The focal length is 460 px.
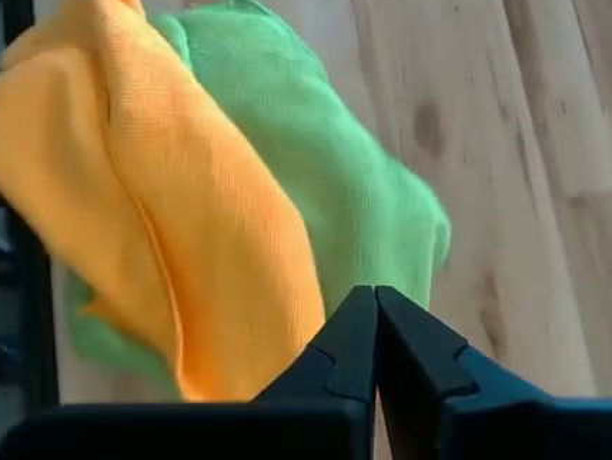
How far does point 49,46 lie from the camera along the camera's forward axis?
246 millimetres

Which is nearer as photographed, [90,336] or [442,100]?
[90,336]

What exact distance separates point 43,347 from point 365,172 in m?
0.225

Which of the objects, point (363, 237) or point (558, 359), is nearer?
point (363, 237)

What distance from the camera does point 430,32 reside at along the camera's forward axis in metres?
0.298

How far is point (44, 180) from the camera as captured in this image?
0.791 feet

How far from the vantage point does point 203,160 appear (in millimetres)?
219

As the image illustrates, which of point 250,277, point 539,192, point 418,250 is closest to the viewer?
point 250,277

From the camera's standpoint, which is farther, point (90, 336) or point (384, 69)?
point (384, 69)

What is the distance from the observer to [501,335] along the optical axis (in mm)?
266

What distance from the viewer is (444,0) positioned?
299mm

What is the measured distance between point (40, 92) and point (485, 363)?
0.246 m

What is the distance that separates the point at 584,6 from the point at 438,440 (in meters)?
0.330

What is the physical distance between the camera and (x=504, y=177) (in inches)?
10.97

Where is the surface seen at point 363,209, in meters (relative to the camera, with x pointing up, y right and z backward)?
(0.011, 0.030, -0.237)

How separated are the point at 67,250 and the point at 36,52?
0.348 ft

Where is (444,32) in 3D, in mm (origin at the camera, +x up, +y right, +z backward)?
(130, 91, -296)

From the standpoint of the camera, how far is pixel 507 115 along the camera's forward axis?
284mm

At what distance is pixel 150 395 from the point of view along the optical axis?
0.929 ft

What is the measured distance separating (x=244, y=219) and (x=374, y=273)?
0.069 metres

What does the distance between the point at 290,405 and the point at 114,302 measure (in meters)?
0.230

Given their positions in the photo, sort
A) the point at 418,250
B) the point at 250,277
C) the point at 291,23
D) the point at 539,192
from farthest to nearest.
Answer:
the point at 291,23 → the point at 539,192 → the point at 418,250 → the point at 250,277

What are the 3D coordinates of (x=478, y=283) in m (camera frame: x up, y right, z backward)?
(-0.032, 0.104, -0.272)
